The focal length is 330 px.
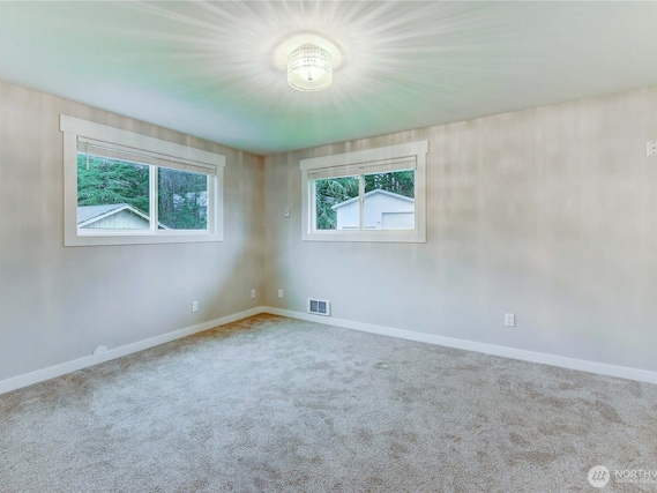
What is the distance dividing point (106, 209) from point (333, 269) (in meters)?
2.57

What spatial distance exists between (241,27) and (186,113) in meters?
1.56

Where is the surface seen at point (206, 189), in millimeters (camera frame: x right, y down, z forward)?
(-1549, -713, 4208)

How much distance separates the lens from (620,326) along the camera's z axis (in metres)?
2.75

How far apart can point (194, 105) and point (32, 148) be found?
1291mm

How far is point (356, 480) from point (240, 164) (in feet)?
13.0

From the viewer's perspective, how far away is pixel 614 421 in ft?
6.87

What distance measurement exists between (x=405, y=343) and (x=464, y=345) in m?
0.59

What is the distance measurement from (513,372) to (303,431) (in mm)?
1918

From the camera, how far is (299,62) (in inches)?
79.2

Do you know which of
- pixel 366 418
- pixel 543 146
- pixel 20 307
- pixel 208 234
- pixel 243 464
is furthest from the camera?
pixel 208 234

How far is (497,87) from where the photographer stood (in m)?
2.61

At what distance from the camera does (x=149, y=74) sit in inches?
92.8

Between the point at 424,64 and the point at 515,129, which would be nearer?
the point at 424,64

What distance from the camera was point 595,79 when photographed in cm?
248

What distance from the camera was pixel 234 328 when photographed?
4145 millimetres

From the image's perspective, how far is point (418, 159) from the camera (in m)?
3.69

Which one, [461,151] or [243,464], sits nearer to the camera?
[243,464]

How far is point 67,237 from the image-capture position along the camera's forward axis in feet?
9.28

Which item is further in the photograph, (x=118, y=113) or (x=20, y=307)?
(x=118, y=113)

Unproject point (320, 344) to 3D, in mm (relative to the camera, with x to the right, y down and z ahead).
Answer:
(-88, 1047, 3563)

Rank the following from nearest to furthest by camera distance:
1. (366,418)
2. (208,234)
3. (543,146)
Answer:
1. (366,418)
2. (543,146)
3. (208,234)

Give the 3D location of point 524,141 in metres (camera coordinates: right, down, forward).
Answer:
(1.81, -0.97, 3.12)
